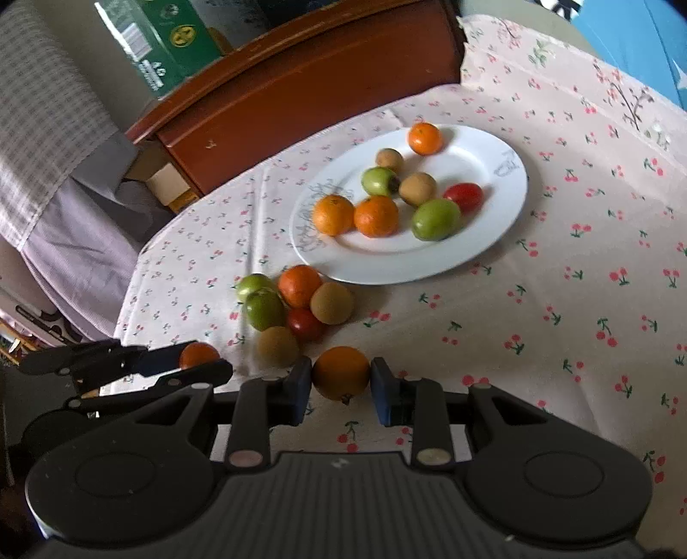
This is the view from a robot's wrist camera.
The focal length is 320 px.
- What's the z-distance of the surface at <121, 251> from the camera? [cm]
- Depth: 54 cm.
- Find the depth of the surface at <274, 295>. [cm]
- That's 23 cm.
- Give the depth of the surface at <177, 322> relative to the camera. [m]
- The surface at <177, 322> sits about 0.30 m away.
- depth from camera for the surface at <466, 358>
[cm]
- Around 16 cm.
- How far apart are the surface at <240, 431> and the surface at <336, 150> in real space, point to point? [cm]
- About 36 cm.
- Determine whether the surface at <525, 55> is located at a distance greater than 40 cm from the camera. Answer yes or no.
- No
